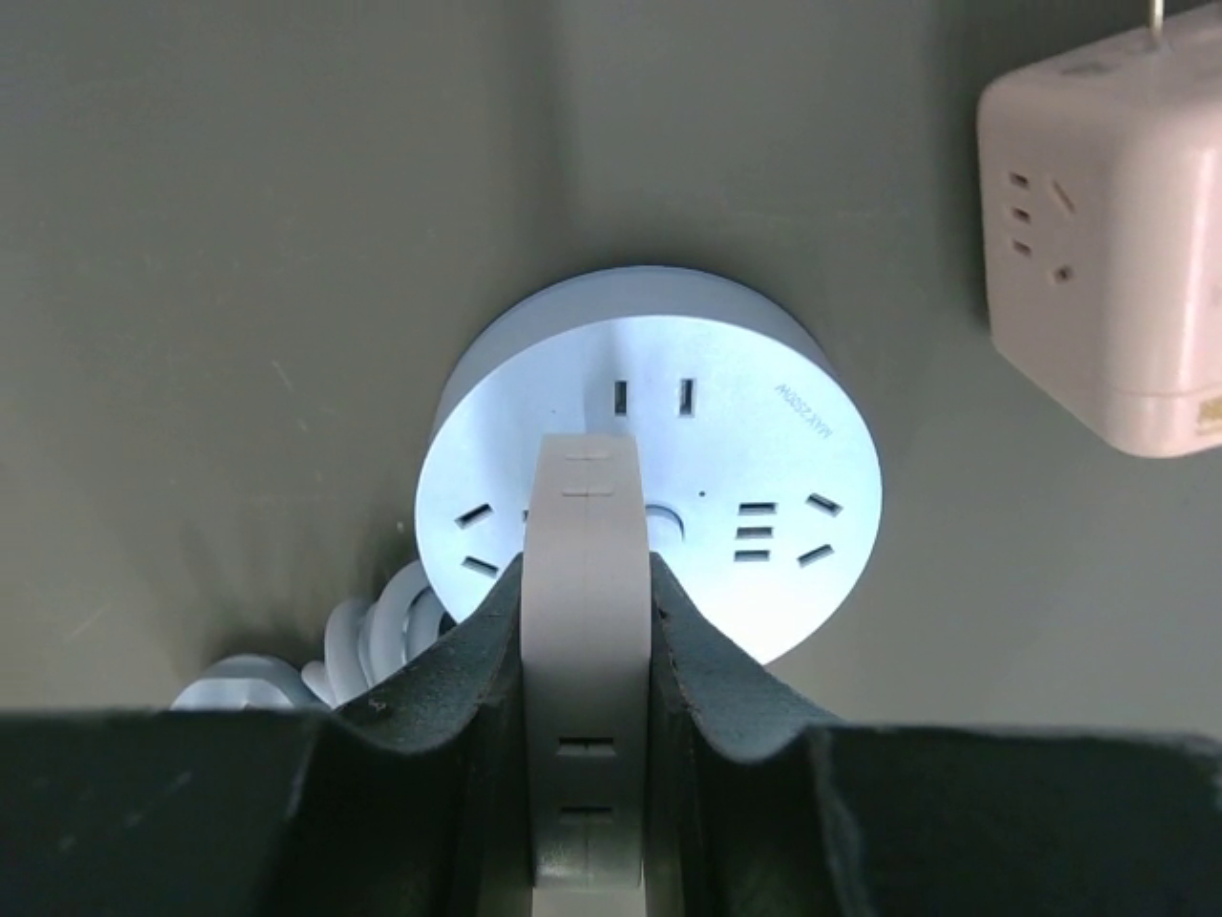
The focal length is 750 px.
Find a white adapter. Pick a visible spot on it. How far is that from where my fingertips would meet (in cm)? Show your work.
Where the fingertips would meet: at (592, 566), depth: about 14.9 cm
White adapter: at (1100, 138), depth: about 10.8 cm
Forward = object depth - fingertip depth = 10.8 - 14.9 = -4.1 cm
Right of the fingertips: about 7.6 cm
Down from the fingertips: about -6.8 cm
Straight-line distance = sqrt(forward^2 + right^2 + down^2) = sqrt((-4.1)^2 + 7.6^2 + (-6.8)^2) = 11.0 cm
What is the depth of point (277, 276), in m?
0.155
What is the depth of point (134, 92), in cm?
13.6
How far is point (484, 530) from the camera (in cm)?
16.5
